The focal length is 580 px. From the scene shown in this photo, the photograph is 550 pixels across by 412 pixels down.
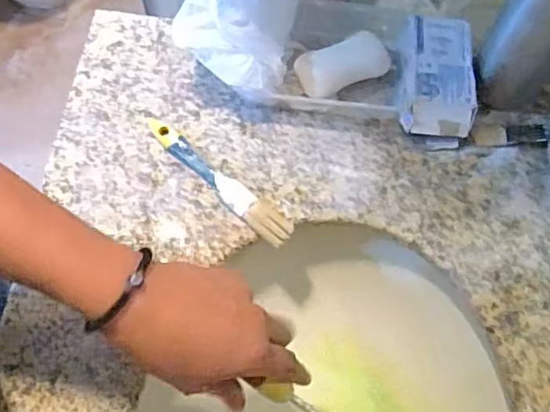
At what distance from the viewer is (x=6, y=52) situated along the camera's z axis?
1648 millimetres

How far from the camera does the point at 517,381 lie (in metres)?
0.482

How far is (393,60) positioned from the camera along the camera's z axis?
0.594 meters

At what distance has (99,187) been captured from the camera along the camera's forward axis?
54.2cm

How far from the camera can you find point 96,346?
1.601 feet

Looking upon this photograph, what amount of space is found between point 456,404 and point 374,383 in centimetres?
8.4

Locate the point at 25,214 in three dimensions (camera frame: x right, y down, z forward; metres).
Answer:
(-0.145, 0.005, 0.341)

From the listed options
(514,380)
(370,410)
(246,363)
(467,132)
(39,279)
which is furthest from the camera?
(370,410)

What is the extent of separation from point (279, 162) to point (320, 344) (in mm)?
205

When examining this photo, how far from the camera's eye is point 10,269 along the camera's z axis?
343mm

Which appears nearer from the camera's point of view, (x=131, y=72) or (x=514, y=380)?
(x=514, y=380)

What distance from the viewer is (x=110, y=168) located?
54.8cm

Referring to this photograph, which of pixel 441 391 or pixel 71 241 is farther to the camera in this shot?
pixel 441 391

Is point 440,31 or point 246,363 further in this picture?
point 440,31

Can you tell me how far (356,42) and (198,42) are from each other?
15.2cm

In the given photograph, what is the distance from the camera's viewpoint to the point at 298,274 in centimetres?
59.6

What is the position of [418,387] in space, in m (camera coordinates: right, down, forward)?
(0.148, 0.187, 0.593)

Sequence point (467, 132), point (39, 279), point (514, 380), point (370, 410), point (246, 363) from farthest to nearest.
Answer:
1. point (370, 410)
2. point (467, 132)
3. point (514, 380)
4. point (246, 363)
5. point (39, 279)

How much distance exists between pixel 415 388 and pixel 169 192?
1.049 ft

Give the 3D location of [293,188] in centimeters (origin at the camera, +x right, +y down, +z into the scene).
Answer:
(1.8, -1.7, 53.9)

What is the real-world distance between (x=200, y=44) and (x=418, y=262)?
29.1 centimetres

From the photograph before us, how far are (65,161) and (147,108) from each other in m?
0.092

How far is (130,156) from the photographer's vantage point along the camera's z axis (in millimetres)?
553
